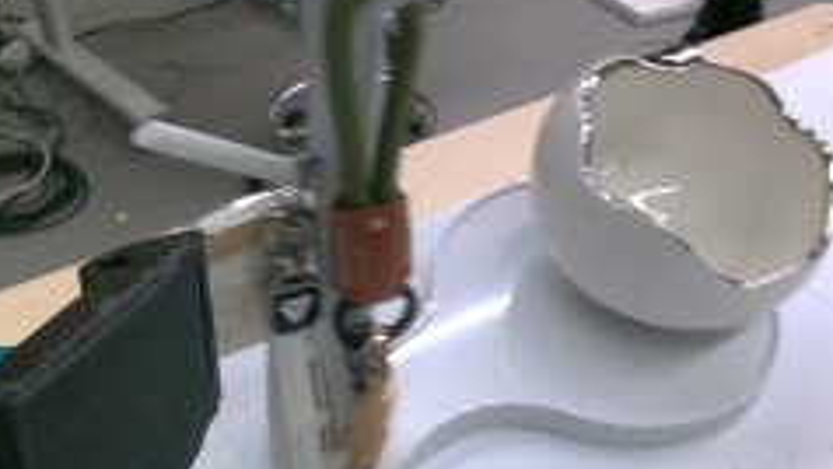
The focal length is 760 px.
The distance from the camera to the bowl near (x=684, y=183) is 39 centimeters.
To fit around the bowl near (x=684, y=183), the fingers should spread 12 centimeters.
